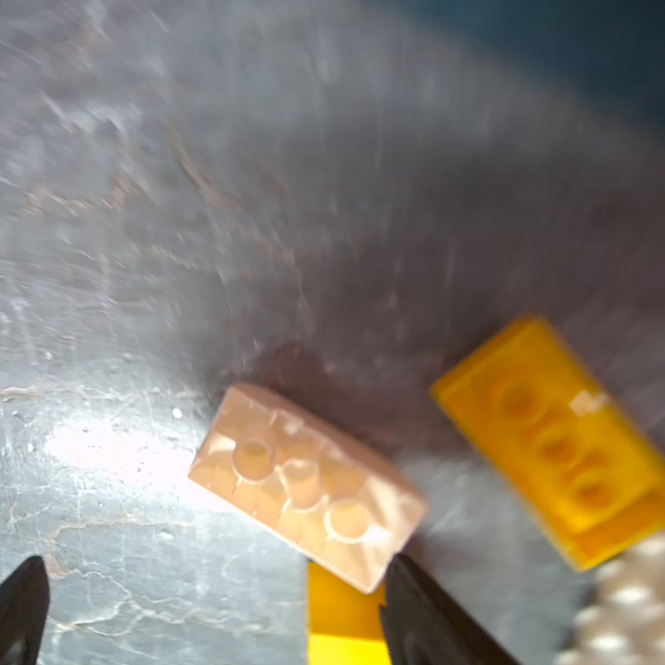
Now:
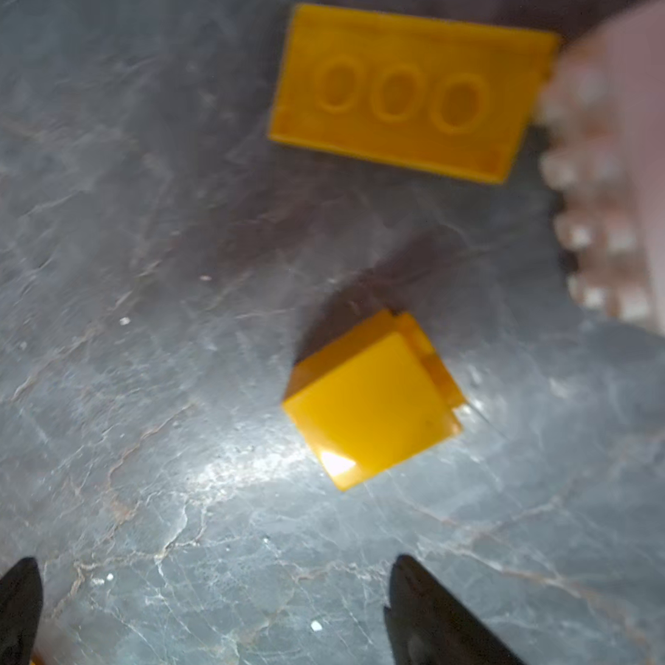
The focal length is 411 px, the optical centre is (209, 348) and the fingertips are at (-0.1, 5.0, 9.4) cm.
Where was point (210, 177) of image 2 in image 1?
[347, 362]
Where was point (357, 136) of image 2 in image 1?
[501, 447]
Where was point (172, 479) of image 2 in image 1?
[126, 573]
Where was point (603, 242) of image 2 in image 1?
out of view
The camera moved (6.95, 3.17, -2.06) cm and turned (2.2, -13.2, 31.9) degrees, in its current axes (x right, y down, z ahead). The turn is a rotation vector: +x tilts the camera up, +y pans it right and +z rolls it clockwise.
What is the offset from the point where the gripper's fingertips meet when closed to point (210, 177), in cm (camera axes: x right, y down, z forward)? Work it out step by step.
Same point in image 1: (347, 362)
Lens distortion: small
Without the rotation = (347, 362) rotated by (-2.2, 13.2, -31.9) degrees = (447, 268)
Disparity in x = 447 - 210 = 237 px
Pixels from centre = 447 - 209 = 238 px
Depth = (focal length * move right - pixels from centre * move ahead) / disparity = (411 * 6.95 - 238 * (-2.06)) / 237 = (2856.45 - (-490.28)) / 237 = 3346.73 / 237 = 14.1 cm
Right of the camera ≈ 0.0 cm
Down from the camera ≈ -5.5 cm
Offset = (right, down, depth) - fingertips = (0.0, -5.5, 14.1) - (-0.1, 5.0, 9.4) = (0.1, -10.5, 4.7) cm
Between the fingers? no
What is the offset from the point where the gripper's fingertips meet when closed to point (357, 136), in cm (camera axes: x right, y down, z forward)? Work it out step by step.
Same point in image 1: (501, 447)
Lens distortion: small
Without the rotation = (501, 447) rotated by (-2.2, 13.2, -31.9) degrees = (689, 247)
Disparity in x = 689 - 357 = 332 px
Pixels from centre = 689 - 209 = 480 px
Depth = (focal length * move right - pixels from centre * move ahead) / disparity = (411 * 6.95 - 480 * (-2.06)) / 332 = (2856.45 - (-988.8)) / 332 = 3845.25 / 332 = 11.6 cm
Right of the camera ≈ 4.2 cm
Down from the camera ≈ -5.6 cm
Offset = (right, down, depth) - fingertips = (4.2, -5.6, 11.6) - (-0.1, 5.0, 9.4) = (4.3, -10.6, 2.2) cm
Between the fingers? no
